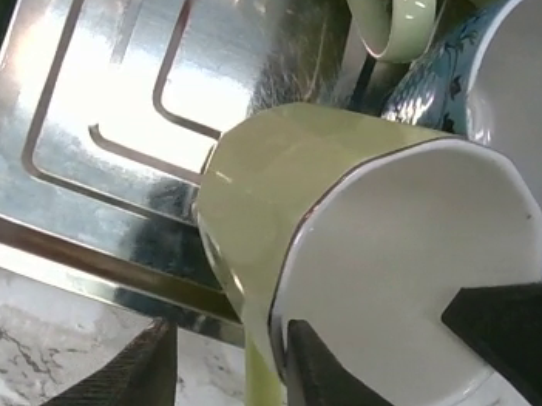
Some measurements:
From where the picture was taken, the spot at (306, 331) is about five inches away.
From where the picture was taken, the spot at (139, 91) is about eleven inches away.
From where the picture was taken, the spot at (110, 87) is about eleven inches away.
From where the picture was taken, the spot at (377, 5) is about ten inches away.
From where the picture was taken, the spot at (218, 389) is about eleven inches away.
From where the picture was taken, the spot at (255, 6) is about eleven inches away.
From the viewpoint of this photo, the spot at (470, 164) is six inches away.
Straight-line distance, the spot at (306, 331) to the spot at (255, 6): seven inches.
